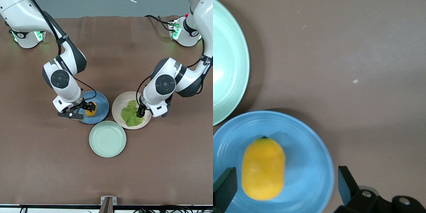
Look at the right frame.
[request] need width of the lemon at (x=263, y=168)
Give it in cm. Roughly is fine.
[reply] 6 centimetres, roughly.
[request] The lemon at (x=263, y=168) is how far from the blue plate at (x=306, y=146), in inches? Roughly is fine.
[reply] 3 inches
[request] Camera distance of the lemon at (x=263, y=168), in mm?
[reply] Approximately 219 millimetres.
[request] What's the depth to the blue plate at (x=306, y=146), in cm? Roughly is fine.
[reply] 26 centimetres or so.
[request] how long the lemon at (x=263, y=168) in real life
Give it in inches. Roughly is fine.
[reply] About 3 inches, I think.
